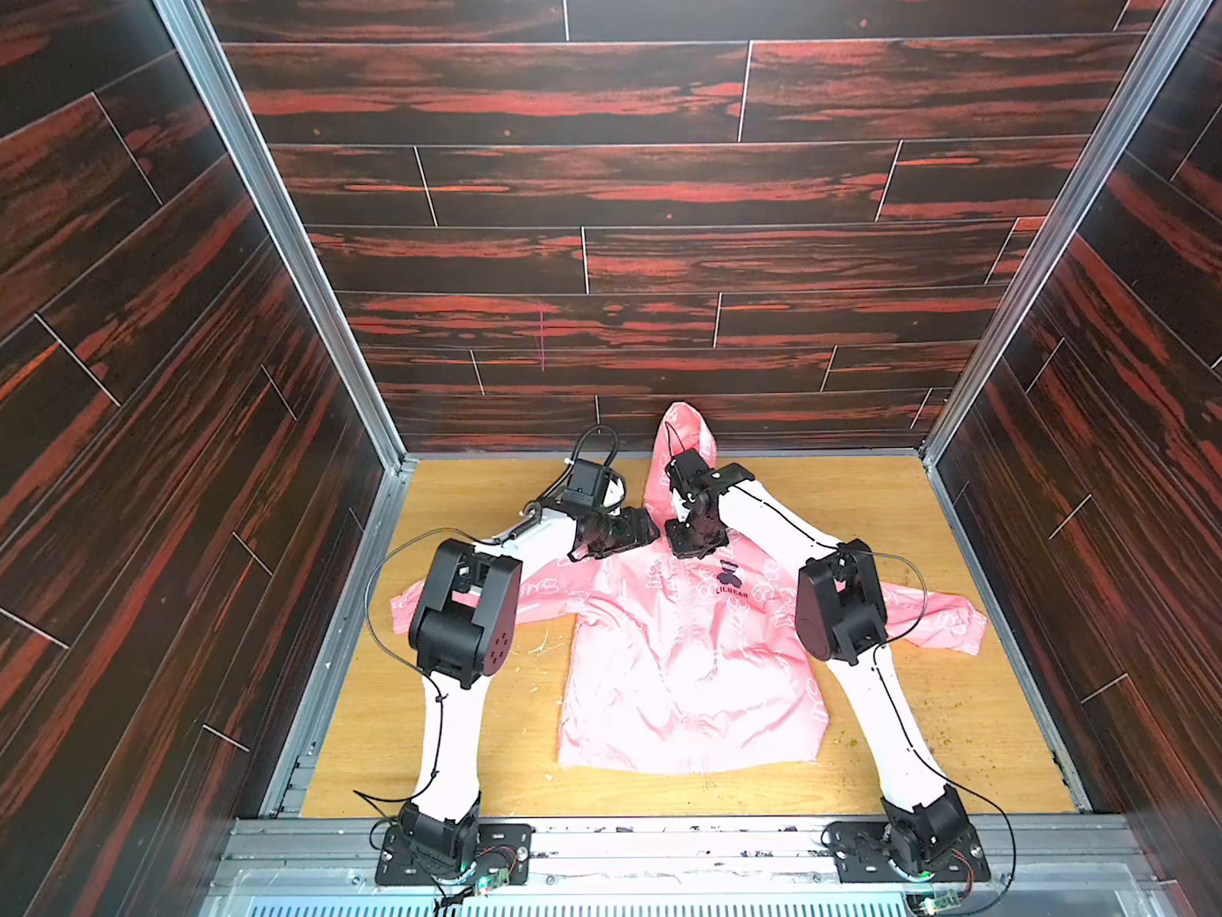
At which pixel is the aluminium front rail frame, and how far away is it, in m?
(614, 866), 0.752 m
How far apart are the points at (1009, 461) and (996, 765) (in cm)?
51.6
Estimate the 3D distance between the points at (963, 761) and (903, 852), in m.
0.23
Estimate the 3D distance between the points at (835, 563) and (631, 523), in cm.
35.3
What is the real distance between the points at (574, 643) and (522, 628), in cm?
10.3
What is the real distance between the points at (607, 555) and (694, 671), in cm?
23.5
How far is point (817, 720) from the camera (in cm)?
84.2
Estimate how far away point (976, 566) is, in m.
1.10
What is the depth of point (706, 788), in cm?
81.2
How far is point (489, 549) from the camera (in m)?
0.61
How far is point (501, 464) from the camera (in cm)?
121.3
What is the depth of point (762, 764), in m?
0.82
